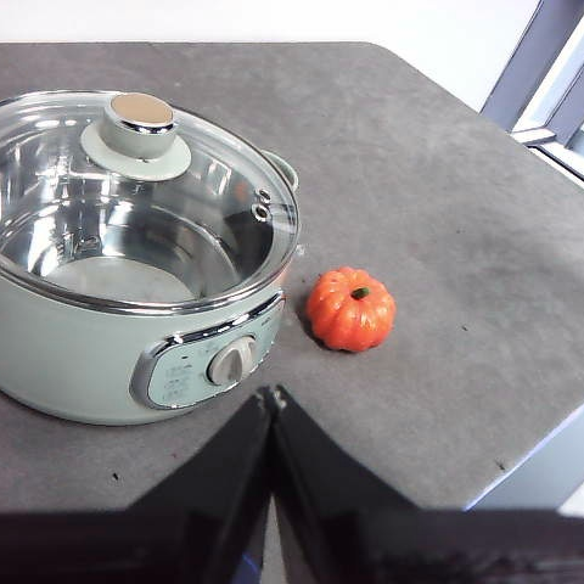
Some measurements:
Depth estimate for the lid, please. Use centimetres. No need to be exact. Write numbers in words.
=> forty-nine centimetres
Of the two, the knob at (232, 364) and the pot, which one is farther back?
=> the pot
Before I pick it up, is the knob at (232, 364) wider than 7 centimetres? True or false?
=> false
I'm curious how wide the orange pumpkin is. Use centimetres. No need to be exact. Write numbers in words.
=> eight centimetres
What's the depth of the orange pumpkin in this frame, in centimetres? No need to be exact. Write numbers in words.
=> forty-nine centimetres
